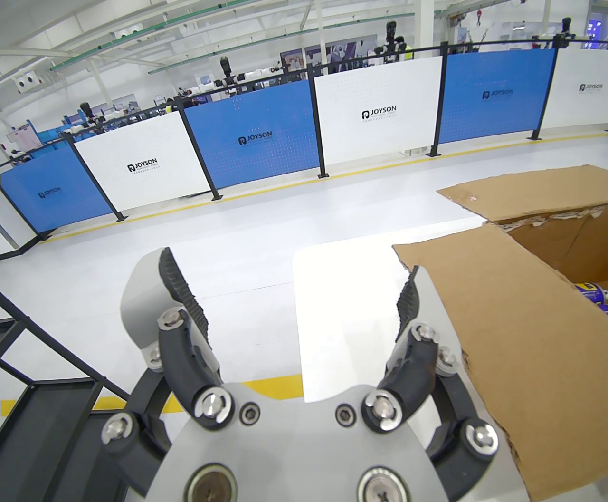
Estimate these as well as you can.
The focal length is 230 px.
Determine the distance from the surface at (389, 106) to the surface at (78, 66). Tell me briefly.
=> Just about 7.66 m.
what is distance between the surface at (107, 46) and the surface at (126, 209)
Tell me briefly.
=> Close to 5.43 m.
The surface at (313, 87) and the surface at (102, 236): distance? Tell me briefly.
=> approx 2.90 m
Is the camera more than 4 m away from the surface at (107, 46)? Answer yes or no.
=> Yes.
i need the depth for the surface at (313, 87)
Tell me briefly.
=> The surface at (313, 87) sits about 2.34 m away.
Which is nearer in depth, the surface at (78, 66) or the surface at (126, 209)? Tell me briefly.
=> That would be the surface at (126, 209).
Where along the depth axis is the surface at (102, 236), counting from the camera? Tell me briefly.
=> That's 2.57 m.
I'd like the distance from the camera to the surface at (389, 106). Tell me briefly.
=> Looks like 2.47 m.
